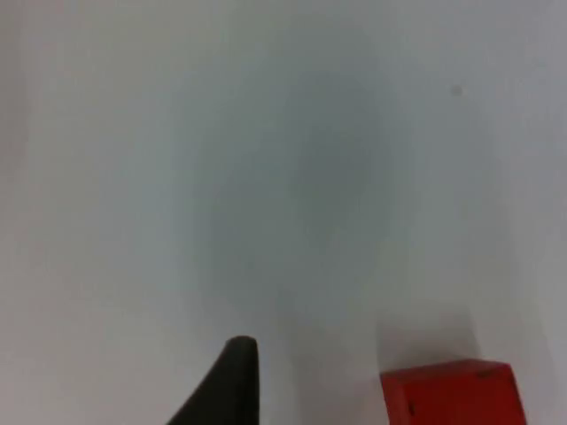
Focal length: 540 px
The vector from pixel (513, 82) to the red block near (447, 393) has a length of 7.9 in.
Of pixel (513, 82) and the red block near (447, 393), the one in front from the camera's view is the red block near (447, 393).
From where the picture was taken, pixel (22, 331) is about 11.1 in away.
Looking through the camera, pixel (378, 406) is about 11.0 in away.
